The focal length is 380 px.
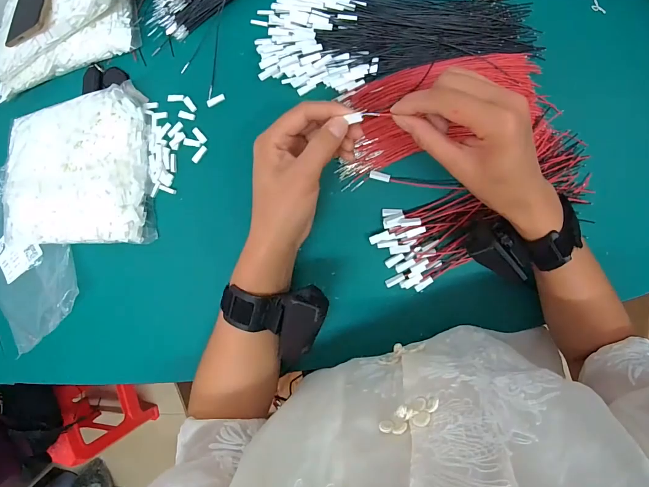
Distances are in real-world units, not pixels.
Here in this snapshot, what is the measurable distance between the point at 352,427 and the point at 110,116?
0.389 meters

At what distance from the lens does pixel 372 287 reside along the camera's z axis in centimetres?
36.7

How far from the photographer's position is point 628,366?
21.3cm

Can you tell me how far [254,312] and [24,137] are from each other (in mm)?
360

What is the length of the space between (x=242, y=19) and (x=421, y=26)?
0.189m

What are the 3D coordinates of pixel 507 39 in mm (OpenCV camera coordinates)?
(194, -218, 324)

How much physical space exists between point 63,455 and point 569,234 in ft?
4.007

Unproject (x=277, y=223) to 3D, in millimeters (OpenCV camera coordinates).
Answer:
(-36, -15, 288)

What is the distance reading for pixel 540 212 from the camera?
0.243m

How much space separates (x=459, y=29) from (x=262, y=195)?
0.865 feet

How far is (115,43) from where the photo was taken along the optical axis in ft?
1.139

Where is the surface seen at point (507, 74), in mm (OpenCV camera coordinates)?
(189, -177, 332)

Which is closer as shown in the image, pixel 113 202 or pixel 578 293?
pixel 578 293

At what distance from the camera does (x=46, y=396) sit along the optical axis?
0.715m

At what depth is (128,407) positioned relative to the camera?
107.0 cm

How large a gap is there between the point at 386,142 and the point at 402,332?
0.188 meters

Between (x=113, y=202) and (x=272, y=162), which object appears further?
(x=113, y=202)

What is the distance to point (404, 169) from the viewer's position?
35.2 centimetres

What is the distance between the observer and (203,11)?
13.45 inches

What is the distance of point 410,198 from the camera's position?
1.162 feet
